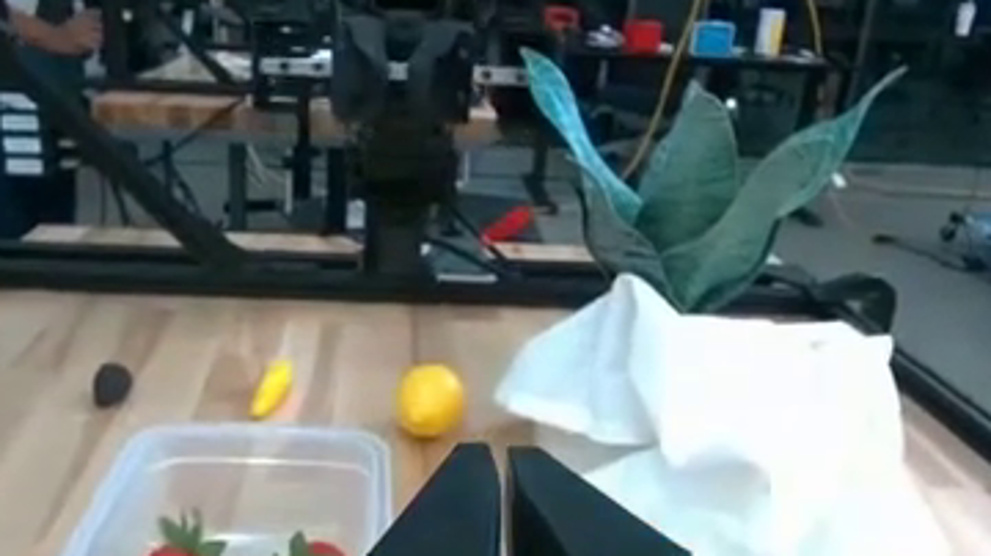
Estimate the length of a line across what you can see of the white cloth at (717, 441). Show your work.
Actual size: about 20.5 cm
Opposite edges: (500, 393), (911, 484)
Size in pixels = sqrt((911 - 500)^2 + (484 - 393)^2) = 421 px
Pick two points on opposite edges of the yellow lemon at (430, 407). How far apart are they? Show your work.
Actual size: about 4.2 cm
Opposite edges: (430, 364), (430, 436)
Size in pixels = 436 - 364 = 72 px
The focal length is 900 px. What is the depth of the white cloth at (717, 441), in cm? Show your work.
Depth = focal length * actual size / size in pixels = 900 * 20.5 / 421 = 43.8 cm
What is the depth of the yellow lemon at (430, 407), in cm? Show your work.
Depth = focal length * actual size / size in pixels = 900 * 4.2 / 72 = 52.5 cm
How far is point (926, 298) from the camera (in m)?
3.292
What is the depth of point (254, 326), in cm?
67.6
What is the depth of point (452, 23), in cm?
52.1
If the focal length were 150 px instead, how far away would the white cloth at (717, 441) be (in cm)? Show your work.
Depth = focal length * actual size / size in pixels = 150 * 20.5 / 421 = 7.3 cm
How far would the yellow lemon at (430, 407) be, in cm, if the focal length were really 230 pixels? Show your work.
Depth = focal length * actual size / size in pixels = 230 * 4.2 / 72 = 13.4 cm
